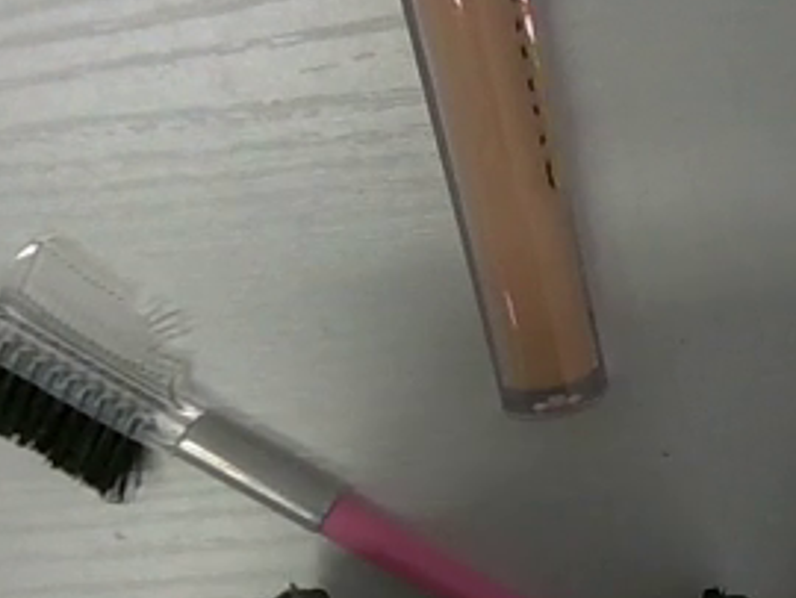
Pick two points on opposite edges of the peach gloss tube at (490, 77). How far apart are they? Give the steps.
Real span ~ 1.3 cm
Endpoints: (425, 90), (541, 68)
Span in the image = sqrt((541 - 425)**2 + (90 - 68)**2) = 118 px
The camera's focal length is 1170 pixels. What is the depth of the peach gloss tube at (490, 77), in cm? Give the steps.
Distance = focal length * real span / span in the image = 1170 * 1.3 / 118 = 12.9 cm
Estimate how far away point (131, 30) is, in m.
0.13
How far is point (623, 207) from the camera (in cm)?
13.3
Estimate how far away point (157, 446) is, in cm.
14.7
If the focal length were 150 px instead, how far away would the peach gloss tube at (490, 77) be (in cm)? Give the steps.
Distance = focal length * real span / span in the image = 150 * 1.3 / 118 = 1.7 cm
